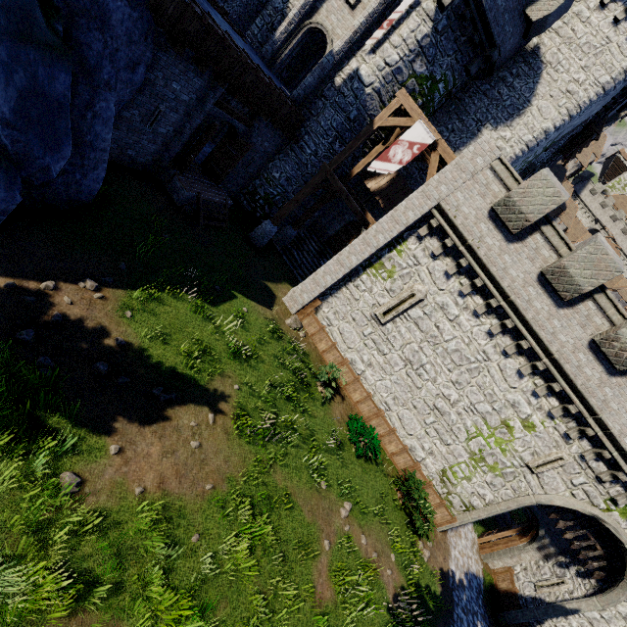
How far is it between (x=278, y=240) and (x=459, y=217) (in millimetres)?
10461

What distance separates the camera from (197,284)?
11438 mm

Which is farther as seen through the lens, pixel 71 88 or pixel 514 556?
pixel 514 556

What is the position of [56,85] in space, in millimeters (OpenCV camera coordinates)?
(-5553, -4918, 6770)

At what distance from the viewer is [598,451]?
12.1 m

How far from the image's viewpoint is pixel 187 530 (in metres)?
6.84

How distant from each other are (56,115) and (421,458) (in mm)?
17702

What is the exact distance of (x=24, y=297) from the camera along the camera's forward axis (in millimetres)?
6820

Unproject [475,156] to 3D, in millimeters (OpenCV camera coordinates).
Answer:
(6109, -5925, 11812)

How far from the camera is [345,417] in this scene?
47.5ft

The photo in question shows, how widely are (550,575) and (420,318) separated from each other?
14241 mm

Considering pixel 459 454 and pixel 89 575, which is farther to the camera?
pixel 459 454

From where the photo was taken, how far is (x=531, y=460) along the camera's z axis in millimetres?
13219

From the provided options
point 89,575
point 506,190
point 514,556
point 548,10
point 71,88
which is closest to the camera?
point 89,575

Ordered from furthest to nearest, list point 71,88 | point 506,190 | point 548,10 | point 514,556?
1. point 514,556
2. point 548,10
3. point 506,190
4. point 71,88

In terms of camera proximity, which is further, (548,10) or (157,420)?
(548,10)

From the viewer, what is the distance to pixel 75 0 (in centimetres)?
665

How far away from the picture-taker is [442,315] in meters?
13.6

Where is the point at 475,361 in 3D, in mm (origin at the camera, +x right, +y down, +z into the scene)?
(6958, 2081, 13453)

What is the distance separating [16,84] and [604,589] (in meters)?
25.3

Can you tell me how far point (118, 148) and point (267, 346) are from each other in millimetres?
9082

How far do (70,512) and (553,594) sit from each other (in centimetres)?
2013

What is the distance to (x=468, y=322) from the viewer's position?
524 inches
